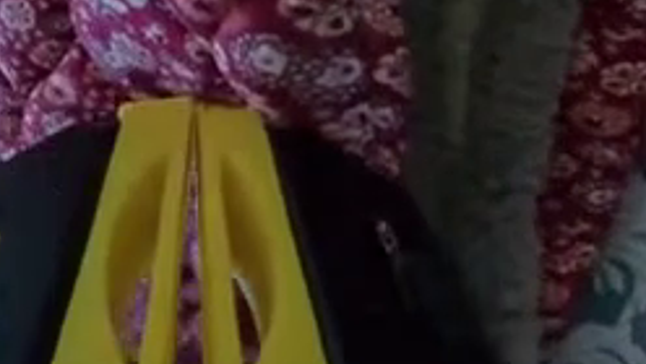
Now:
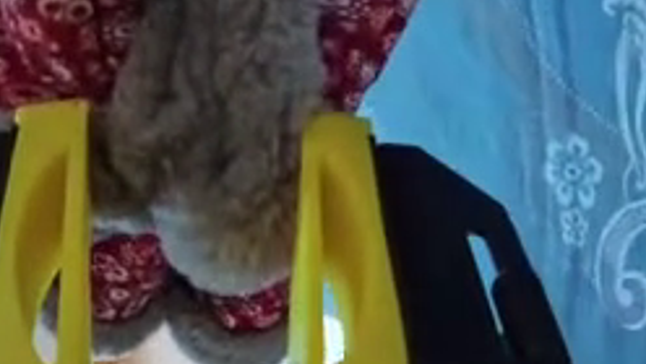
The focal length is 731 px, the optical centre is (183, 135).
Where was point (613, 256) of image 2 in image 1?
out of view
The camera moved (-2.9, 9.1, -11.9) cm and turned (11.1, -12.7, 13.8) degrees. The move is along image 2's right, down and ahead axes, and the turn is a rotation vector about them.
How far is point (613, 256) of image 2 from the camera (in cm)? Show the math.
In image 1: out of view, so can't triangulate
Estimated depth ≈ 33.2 cm
